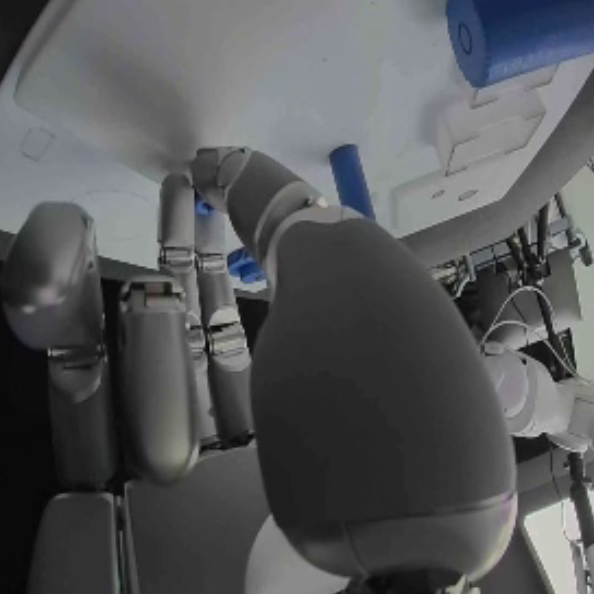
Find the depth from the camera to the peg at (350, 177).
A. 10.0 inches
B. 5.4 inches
B. 5.4 inches
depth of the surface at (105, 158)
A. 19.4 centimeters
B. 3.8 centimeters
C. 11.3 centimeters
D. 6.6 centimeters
C. 11.3 centimeters
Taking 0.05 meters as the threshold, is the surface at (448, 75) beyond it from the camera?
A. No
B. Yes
B. Yes
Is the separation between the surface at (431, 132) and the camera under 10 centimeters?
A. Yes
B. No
B. No
